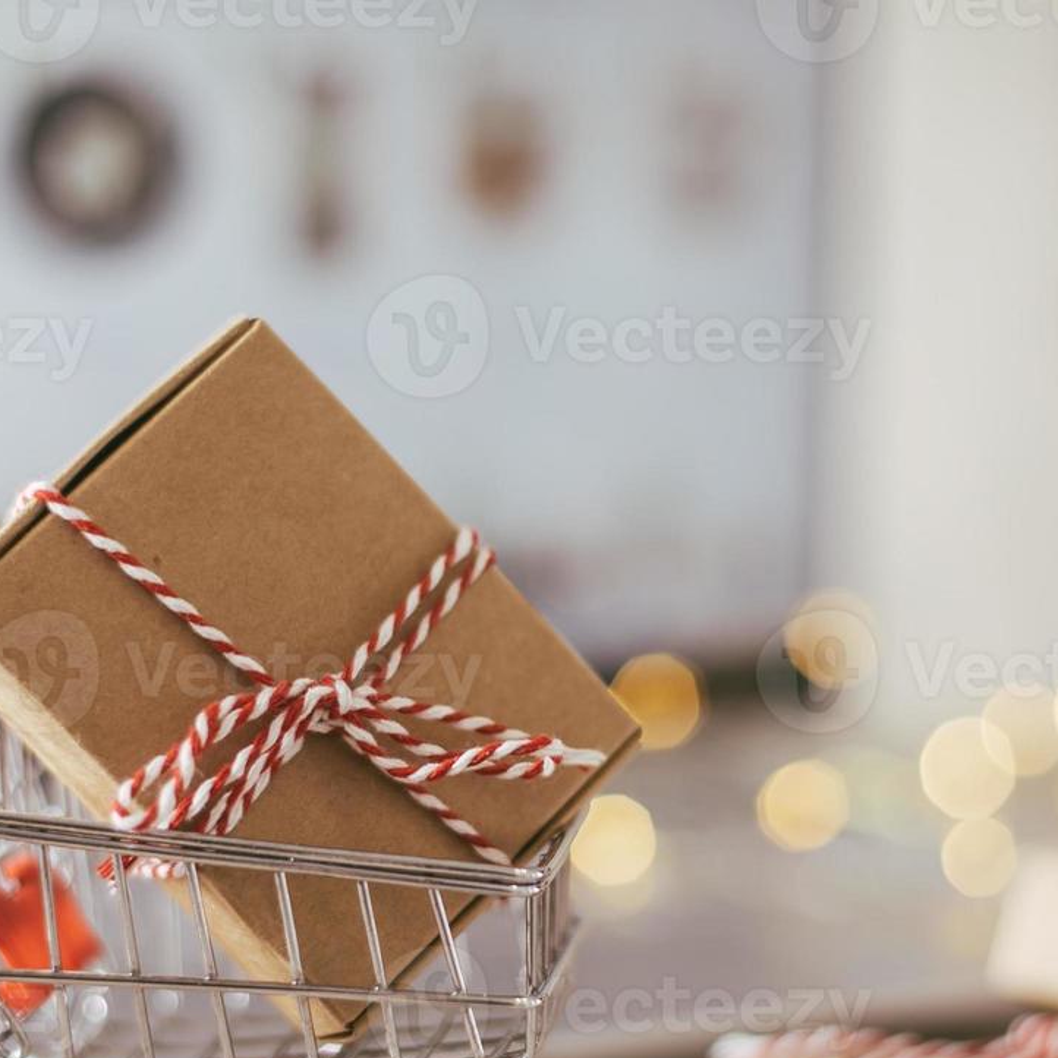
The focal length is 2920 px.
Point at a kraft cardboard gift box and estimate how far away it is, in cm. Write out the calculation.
Pixel: (285, 604)
Edge pixels: (65, 474), (523, 856)
Size in the image = sqrt((523 - 65)^2 + (856 - 474)^2) = 596 px
Real size ≈ 7.0 cm
Distance from the camera = focal length * real size / size in the image = 2920 * 7.0 / 596 = 34.3 cm
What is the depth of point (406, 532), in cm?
35.3
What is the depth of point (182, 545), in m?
0.339
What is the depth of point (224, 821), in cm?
33.4
